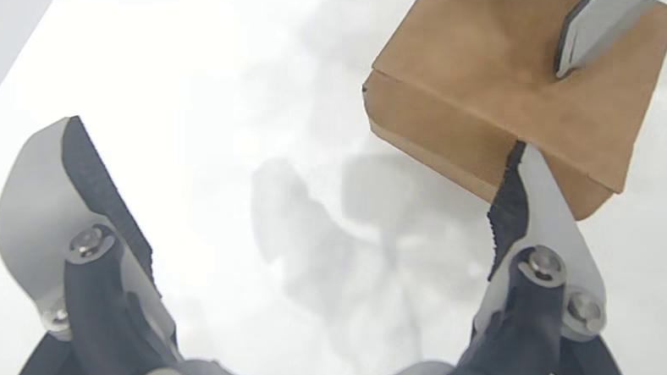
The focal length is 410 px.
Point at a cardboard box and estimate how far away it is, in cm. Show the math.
Location: (464, 81)
Opposite edges: (403, 21), (638, 131)
Span in pixels = sqrt((638 - 403)**2 + (131 - 21)**2) = 259 px
Real span ~ 7.7 cm
Depth = focal length * real span / span in pixels = 410 * 7.7 / 259 = 12.2 cm
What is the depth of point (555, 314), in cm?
6.8
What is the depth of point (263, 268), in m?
0.228
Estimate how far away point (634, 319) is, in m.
0.195
